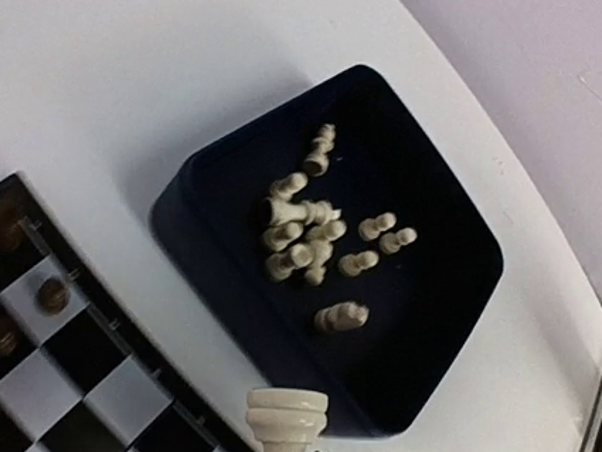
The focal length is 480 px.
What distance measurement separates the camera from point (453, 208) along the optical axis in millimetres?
343

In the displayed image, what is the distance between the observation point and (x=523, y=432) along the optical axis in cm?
38.0

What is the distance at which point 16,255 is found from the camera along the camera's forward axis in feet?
0.666

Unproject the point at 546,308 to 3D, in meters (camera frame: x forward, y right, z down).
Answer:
(0.459, 0.258, 0.085)

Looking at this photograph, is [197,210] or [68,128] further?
[68,128]

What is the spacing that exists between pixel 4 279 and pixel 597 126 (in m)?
0.567

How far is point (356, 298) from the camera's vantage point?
324 mm

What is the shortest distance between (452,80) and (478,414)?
34.5 cm

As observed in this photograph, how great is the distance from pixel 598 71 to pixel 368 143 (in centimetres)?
30.0

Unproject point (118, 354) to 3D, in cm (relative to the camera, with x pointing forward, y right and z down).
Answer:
(21.6, -8.8, 6.2)

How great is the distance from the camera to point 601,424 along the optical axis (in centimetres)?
44.3

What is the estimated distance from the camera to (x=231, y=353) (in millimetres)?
264

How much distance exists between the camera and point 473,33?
49.8cm

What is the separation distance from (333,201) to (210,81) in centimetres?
12.1

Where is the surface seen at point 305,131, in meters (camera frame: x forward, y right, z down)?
(0.350, 0.003, -0.070)

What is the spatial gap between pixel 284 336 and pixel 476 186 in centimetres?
30.2

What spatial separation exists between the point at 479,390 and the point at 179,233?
27.7 cm

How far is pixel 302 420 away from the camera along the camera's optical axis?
0.278 ft

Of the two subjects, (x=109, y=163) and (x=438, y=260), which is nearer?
(x=109, y=163)

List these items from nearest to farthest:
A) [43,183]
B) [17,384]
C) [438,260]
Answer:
[17,384]
[43,183]
[438,260]

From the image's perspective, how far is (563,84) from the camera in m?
0.471

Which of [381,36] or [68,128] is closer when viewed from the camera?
[68,128]

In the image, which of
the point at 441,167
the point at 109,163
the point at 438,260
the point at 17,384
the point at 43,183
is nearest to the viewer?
the point at 17,384
